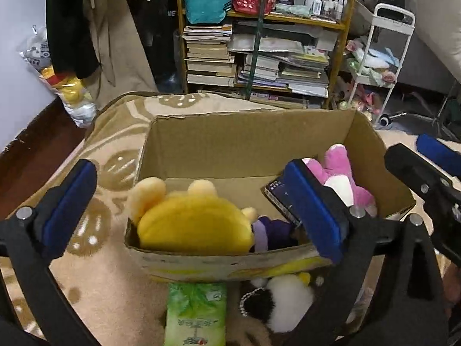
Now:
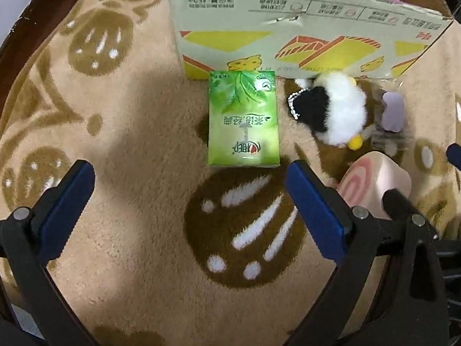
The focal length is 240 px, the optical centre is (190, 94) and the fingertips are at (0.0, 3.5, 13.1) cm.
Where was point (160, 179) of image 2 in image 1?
out of view
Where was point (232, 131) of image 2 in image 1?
[184, 330]
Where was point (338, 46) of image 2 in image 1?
[285, 265]
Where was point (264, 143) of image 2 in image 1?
[210, 338]
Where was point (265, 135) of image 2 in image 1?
[212, 333]
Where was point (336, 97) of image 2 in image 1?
[280, 304]
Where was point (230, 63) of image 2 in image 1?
[188, 278]
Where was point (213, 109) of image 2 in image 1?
[170, 311]
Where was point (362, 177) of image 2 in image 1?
out of view
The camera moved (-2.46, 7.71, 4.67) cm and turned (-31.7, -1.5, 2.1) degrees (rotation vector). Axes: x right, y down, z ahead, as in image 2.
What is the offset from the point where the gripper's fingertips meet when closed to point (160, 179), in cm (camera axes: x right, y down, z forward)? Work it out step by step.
Same point in image 1: out of view, so can't triangulate
Depth: about 19.1 cm
Right of the camera: about -2.6 cm
Down from the camera: about 7.1 cm
From the fingertips = (right, down, depth) - fingertips = (-2.6, 7.1, 19.1) - (0.0, 3.5, 13.1) = (-2.6, 3.6, 6.0) cm
Between the fingers? no
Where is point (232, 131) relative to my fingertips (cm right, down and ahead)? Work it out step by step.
Same point in image 1: (184, 330)
Lens distortion: large, but it has little effect on this depth
With the camera's turn undone = (184, 330) rotated by (31.7, 1.5, -2.1) degrees = (195, 149)
Parallax in x = 195 - 232 = -37 px
Pixels from centre = 195 - 190 = 5 px
Depth = (focal length * move right - pixels from centre * move ahead) / parallax = (240 * (-2.46) - 5 * 4.67) / (-37) = (-590.4 - 23.35) / (-37) = -613.75 / (-37) = 16.6 cm
Right of the camera = (x - centre x) * depth / focal length = (232 - 190) * 16.6 / 240 = 2.9 cm
Down from the camera = (y - centre y) * depth / focal length = (131 - 94) * 16.6 / 240 = 2.6 cm
From the fingertips = (right, down, depth) - fingertips = (2.9, 2.6, 16.6) - (0.0, 3.5, 13.1) = (2.9, -0.9, 3.5) cm
Between the fingers? no
